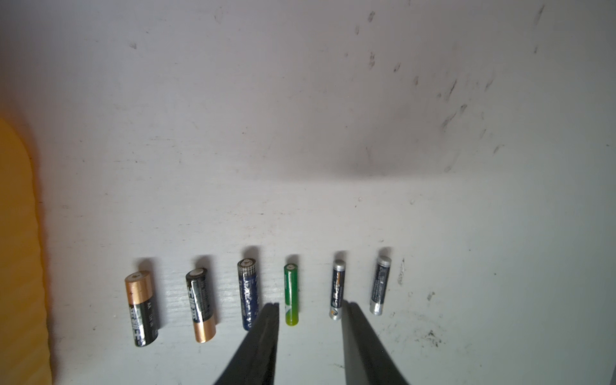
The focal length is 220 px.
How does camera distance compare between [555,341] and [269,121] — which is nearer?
[269,121]

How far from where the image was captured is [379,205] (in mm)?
161

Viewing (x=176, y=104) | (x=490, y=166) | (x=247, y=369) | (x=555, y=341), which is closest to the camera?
(x=247, y=369)

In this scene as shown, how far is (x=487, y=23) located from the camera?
14.5 centimetres

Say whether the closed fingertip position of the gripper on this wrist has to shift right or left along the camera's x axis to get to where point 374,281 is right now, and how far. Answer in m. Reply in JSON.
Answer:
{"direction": "right", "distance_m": 0.052}

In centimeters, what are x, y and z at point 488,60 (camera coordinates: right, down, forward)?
(12.6, -8.4, 14.9)

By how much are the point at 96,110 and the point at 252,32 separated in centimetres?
10.9

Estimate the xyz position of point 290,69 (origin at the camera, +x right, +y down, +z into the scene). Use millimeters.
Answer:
(-11, -74, 141)

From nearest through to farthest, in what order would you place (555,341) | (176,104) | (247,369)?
(247,369) → (176,104) → (555,341)

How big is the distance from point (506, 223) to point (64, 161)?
320 millimetres

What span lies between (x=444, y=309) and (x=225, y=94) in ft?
0.752

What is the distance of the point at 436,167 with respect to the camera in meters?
0.159

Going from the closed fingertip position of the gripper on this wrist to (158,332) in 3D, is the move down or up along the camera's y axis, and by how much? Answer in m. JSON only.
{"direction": "down", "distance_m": 0.048}

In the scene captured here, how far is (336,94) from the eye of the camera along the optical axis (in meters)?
0.146

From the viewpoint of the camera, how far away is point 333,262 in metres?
0.163

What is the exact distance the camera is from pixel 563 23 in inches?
5.86

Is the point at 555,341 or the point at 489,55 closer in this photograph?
the point at 489,55

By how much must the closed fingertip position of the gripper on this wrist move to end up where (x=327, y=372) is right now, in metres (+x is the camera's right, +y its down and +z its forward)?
(0.017, 0.092, 0.087)

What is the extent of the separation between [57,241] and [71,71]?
10.5 centimetres

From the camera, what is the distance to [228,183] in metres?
0.150

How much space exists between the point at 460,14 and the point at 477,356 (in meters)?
0.256

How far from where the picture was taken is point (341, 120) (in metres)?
0.149

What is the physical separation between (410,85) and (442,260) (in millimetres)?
127

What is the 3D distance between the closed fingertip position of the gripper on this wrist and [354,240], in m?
0.079

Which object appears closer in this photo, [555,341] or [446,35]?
[446,35]

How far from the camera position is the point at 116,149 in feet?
0.463

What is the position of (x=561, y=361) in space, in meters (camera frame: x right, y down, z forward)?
(0.236, 0.147, 0.199)
